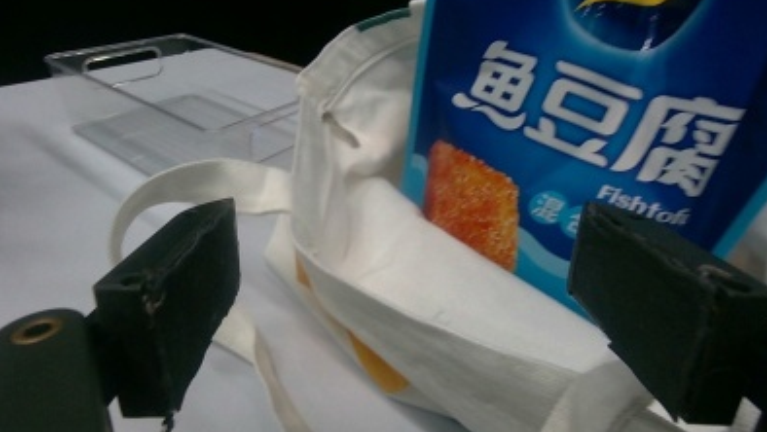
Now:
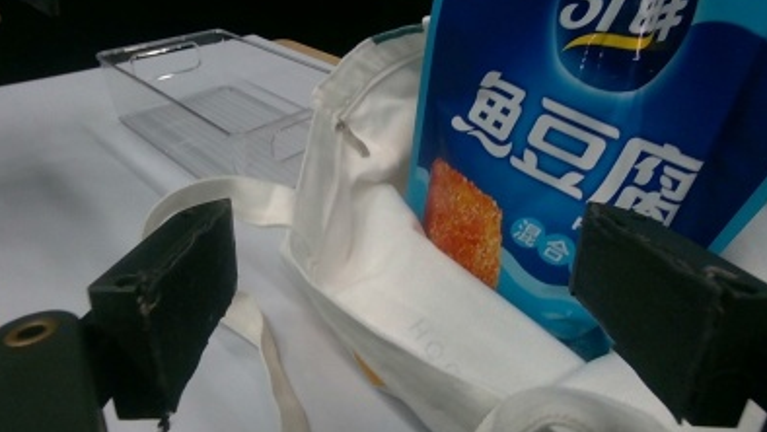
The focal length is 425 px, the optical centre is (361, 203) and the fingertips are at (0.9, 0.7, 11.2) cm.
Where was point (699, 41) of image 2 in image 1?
out of view
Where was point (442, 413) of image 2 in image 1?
[493, 407]
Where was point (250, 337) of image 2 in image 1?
[240, 350]
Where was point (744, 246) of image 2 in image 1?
out of view
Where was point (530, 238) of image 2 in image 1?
[551, 213]
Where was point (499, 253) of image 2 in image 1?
[516, 234]
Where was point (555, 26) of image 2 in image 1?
out of view
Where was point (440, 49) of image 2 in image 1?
[439, 24]
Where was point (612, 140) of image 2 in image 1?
[634, 102]
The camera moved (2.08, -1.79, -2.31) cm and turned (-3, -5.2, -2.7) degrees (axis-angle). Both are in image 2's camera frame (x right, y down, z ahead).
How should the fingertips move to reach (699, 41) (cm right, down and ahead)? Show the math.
Same point in image 1: out of view, so can't triangulate
Depth by eye ≈ 15.3 cm
Right of the camera = (x - centre x) · depth / focal length = (699 - 361) · 15.3 / 425 = 12.2 cm
Down from the camera = (y - centre y) · depth / focal length = (41 - 203) · 15.3 / 425 = -5.8 cm
Offset = (right, down, depth) - fingertips = (12.2, -5.8, 15.3) - (0.9, 0.7, 11.2) = (11.3, -6.5, 4.1) cm
Is that point where the fingertips would close? no
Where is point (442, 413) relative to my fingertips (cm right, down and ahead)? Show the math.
Same point in image 1: (493, 407)
Lens distortion: small
Corrected for the turn = (493, 407) rotated by (3, 5.2, 2.7) degrees = (523, 393)
Parallax in x = 523 - 442 = 81 px
Pixels from centre = 523 - 361 = 162 px
Depth = (focal length · move right - pixels from centre · move ahead) / parallax = (425 · 2.08 - 162 · (-2.31)) / 81 = (884 - (-374.22)) / 81 = 1258.22 / 81 = 15.5 cm
Right of the camera = (x - centre x) · depth / focal length = (442 - 361) · 15.5 / 425 = 3.0 cm
Down from the camera = (y - centre y) · depth / focal length = (413 - 203) · 15.5 / 425 = 7.7 cm
Offset = (right, down, depth) - fingertips = (3.0, 7.7, 15.5) - (0.9, 0.7, 11.2) = (2.1, 7.0, 4.3) cm
Is that point where the fingertips would close? no
